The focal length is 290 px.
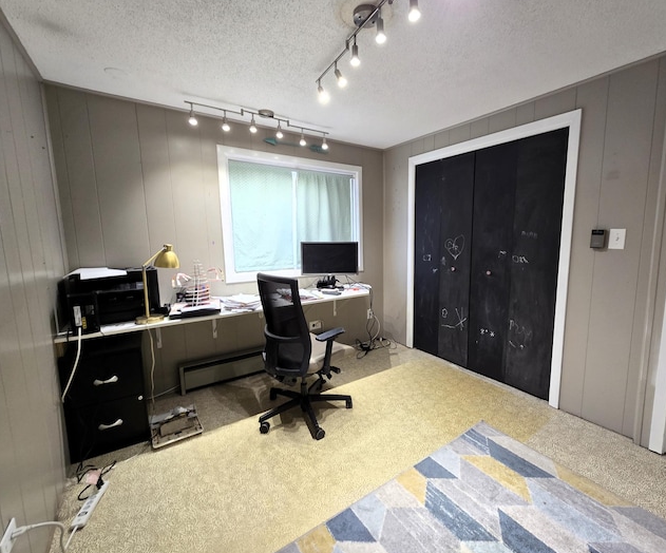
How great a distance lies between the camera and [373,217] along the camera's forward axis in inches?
146

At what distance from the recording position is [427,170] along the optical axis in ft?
10.4

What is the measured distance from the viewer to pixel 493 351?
109 inches

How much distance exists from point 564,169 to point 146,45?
2.84 meters

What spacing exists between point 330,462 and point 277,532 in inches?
19.4

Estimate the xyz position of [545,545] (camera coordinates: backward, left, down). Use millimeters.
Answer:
(-1325, -954, 1206)

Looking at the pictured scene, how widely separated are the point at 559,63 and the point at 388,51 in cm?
109

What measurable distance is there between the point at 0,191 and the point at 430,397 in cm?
288

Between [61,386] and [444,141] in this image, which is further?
[444,141]

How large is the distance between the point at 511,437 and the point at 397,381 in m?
1.00

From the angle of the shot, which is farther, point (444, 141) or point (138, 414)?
point (444, 141)

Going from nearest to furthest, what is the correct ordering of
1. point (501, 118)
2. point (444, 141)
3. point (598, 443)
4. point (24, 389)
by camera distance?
point (24, 389) < point (598, 443) < point (501, 118) < point (444, 141)

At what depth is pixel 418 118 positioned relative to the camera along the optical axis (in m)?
2.68

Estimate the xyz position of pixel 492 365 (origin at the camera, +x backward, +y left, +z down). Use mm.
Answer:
(-2786, -1509, 842)

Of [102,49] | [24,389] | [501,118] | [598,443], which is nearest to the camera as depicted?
[24,389]

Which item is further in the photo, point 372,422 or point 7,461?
point 372,422

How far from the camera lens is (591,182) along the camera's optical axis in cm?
205

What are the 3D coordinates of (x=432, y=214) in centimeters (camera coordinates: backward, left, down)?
(-316, -107, -67)

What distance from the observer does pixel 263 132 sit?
2853mm

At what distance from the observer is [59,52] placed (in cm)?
166

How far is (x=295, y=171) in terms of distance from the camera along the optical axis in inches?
124

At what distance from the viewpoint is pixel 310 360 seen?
208 centimetres

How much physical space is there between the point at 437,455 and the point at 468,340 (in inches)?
55.6
